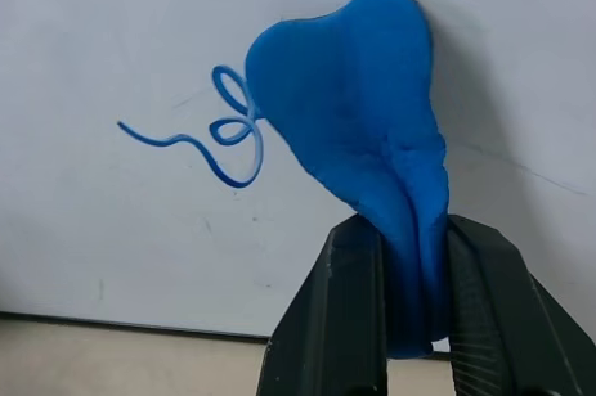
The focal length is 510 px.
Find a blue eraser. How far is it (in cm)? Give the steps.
Location: (337, 80)
Edges: (324, 16), (439, 338)
Size in the image = sqrt((439 - 324)^2 + (338 - 16)^2) = 342 px
Real size ≈ 6.1 cm
Distance = focal length * real size / size in the image = 510 * 6.1 / 342 = 9.1 cm
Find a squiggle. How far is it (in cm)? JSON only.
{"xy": [218, 136], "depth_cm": 12.6}
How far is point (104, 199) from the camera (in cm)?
14.7
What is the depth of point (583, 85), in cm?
10.4
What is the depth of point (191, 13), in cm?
10.8
